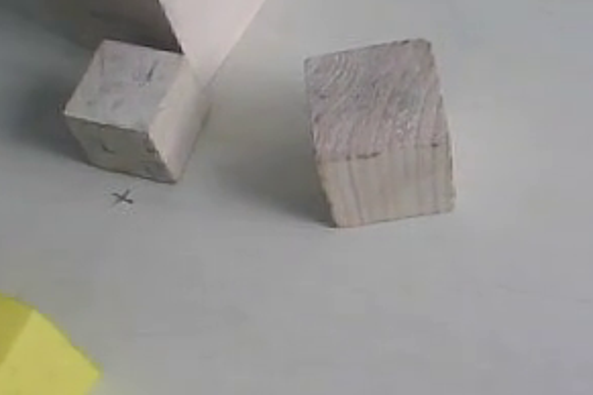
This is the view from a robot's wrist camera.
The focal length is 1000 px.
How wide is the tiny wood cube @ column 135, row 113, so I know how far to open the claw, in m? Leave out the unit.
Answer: 0.050
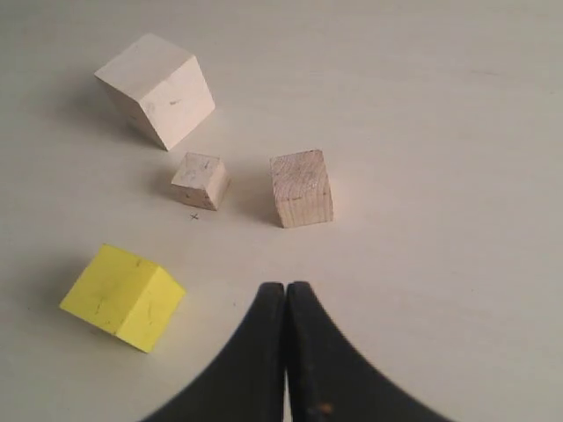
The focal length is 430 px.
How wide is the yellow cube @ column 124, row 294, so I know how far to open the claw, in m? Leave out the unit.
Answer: 0.081
